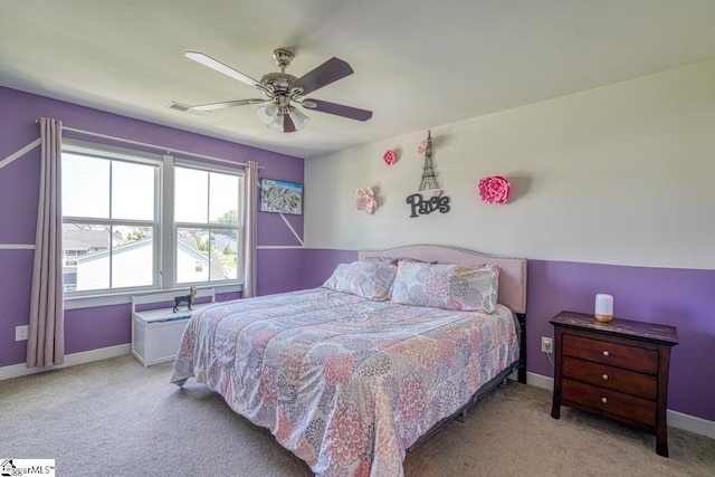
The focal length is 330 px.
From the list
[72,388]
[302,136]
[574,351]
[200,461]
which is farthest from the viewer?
[302,136]

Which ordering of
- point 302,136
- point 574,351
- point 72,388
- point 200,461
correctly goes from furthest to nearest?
point 302,136 > point 72,388 > point 574,351 > point 200,461

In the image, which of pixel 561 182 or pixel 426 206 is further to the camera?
pixel 426 206

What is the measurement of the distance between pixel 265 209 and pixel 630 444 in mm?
4275

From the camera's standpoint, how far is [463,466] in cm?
184

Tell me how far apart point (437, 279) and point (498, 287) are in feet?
1.96

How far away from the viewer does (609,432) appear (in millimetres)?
2182

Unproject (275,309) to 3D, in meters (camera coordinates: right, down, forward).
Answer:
(-0.64, 0.56, 2.56)

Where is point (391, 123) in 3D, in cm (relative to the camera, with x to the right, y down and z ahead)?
(36, -122, 345)

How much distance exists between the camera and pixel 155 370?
3.11 m

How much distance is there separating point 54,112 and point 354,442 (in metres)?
3.80

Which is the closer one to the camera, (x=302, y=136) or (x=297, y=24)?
(x=297, y=24)

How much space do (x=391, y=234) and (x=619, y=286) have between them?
222 cm

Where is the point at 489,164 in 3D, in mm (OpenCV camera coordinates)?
(1294, -721, 3193)

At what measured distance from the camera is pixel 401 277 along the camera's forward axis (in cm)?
315

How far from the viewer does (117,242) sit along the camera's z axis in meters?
3.49

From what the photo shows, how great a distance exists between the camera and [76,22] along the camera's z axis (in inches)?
74.7

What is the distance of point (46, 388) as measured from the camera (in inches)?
106

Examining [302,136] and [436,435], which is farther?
[302,136]

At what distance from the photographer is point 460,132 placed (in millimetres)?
3393

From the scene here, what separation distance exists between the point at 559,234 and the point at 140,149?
423 centimetres

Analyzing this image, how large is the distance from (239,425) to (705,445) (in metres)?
3.02

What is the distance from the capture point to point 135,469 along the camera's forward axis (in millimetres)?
1777
